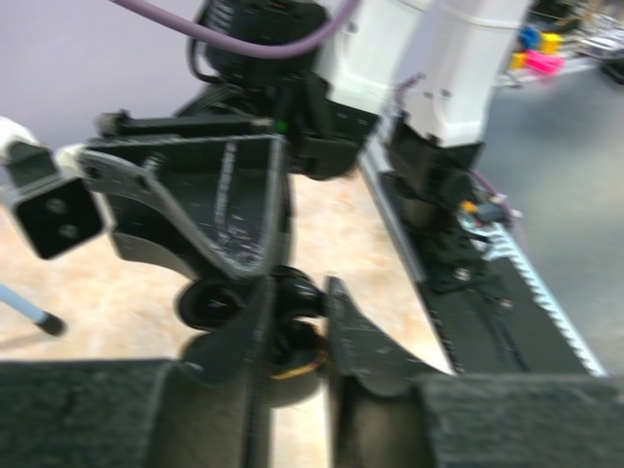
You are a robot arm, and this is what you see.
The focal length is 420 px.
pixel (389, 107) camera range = 27.1 inches.
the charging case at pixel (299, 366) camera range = 5.9 inches.
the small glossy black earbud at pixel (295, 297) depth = 5.7 inches.
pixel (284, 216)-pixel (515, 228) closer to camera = Pixel (284, 216).
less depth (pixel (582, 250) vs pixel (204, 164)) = Pixel (204, 164).
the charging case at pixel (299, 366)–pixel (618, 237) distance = 19.9 inches.
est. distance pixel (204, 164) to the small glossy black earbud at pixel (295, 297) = 3.6 inches.
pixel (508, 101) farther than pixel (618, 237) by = 7.4 inches.
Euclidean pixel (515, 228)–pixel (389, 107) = 11.4 inches.
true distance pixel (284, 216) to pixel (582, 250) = 16.7 inches.
